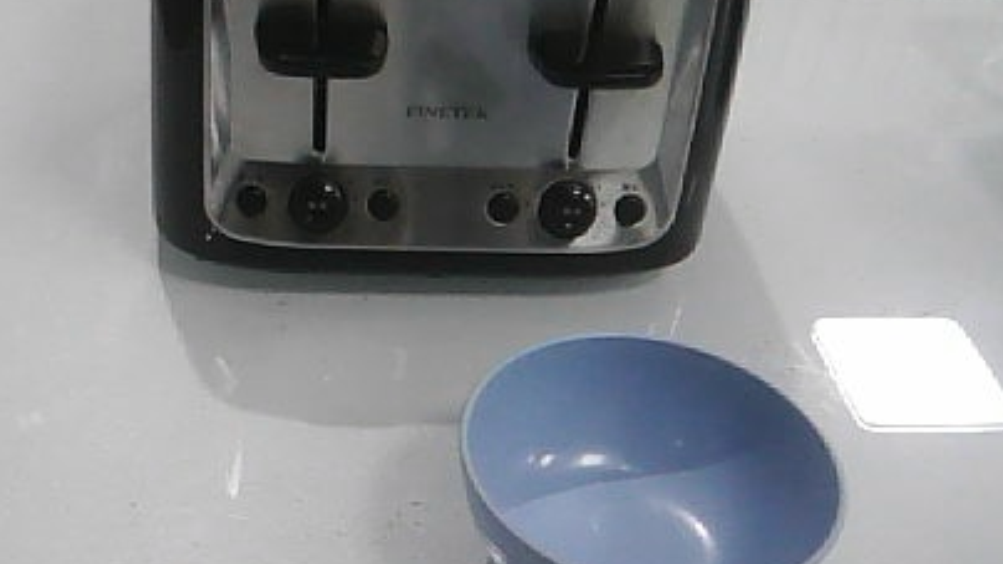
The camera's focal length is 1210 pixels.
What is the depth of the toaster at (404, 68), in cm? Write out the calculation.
True size: about 25.3 cm
Edge pixels: (155, 68), (733, 68)
Size in pixels = 733 - 155 = 578 px
Distance = focal length * true size / size in pixels = 1210 * 25.3 / 578 = 53.0 cm
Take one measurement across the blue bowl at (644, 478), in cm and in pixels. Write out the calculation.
True size: about 13.1 cm
Edge pixels: (462, 429), (831, 538)
Size in pixels = sqrt((831 - 462)^2 + (538 - 429)^2) = 385 px
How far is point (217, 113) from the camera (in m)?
0.532
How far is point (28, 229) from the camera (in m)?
0.611
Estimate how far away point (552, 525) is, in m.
0.472
